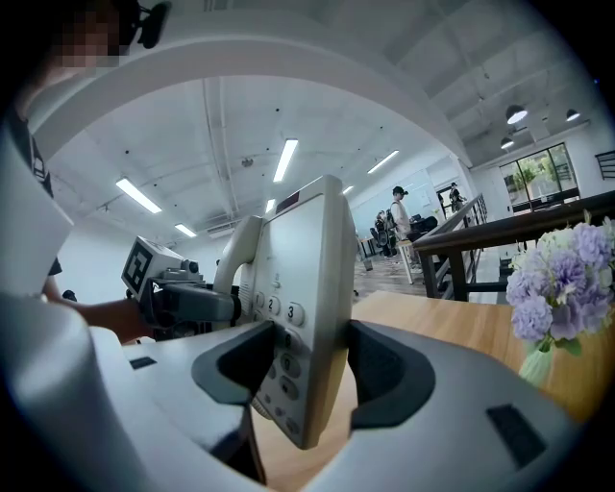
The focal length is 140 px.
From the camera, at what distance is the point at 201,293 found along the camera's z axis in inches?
4.15

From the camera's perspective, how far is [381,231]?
4276mm

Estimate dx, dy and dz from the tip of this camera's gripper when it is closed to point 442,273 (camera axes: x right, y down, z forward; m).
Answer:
(0.738, 0.081, 0.526)

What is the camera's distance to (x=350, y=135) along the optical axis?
3.27 m

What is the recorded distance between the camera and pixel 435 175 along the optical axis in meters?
3.39

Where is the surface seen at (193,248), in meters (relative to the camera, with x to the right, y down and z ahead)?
(-4.370, -0.031, 4.561)

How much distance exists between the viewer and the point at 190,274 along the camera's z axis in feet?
0.58

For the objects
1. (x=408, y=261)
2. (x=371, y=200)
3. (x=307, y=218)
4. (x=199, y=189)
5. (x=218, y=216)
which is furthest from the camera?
(x=371, y=200)

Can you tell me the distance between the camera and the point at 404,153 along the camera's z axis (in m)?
3.73

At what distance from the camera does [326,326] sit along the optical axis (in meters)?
0.07

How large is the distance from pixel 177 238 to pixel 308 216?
250.69 inches

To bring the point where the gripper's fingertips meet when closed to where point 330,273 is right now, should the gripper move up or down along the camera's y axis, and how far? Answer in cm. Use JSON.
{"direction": "up", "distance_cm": 3.9}

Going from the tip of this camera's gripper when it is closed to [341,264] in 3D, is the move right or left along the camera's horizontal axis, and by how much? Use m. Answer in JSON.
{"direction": "right", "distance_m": 0.025}

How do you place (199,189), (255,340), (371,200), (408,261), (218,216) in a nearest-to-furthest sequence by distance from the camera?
1. (255,340)
2. (408,261)
3. (199,189)
4. (218,216)
5. (371,200)

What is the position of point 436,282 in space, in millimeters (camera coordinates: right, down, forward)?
(624, 167, 572)

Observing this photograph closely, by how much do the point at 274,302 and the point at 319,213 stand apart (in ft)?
0.23

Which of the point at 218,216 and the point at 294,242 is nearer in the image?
the point at 294,242

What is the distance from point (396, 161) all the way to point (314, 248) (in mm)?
5807

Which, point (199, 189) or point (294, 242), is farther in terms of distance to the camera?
point (199, 189)

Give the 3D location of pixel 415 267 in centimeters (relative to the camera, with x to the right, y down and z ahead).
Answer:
(214.4, 37.6, 256.7)

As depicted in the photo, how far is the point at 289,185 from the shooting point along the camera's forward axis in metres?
4.79

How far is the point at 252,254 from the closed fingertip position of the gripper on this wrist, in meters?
0.08

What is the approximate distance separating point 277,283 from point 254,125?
325.6 cm

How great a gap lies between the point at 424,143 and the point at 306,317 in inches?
227.79

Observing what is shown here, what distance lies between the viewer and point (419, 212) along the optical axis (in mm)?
3985

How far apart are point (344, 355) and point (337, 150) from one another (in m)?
4.84

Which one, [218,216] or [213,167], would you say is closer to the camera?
[213,167]
